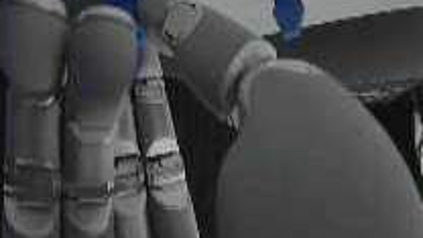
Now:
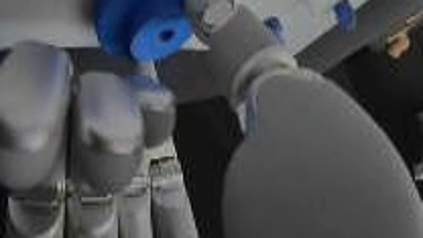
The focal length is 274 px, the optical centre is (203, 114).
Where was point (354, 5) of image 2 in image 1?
[309, 15]
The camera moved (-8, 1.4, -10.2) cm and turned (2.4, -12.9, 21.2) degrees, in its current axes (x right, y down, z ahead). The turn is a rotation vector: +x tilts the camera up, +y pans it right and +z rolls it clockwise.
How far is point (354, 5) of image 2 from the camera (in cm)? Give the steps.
Match in image 1: (309, 15)
Lens distortion: too large to triangulate
Depth by eye ≈ 29.1 cm
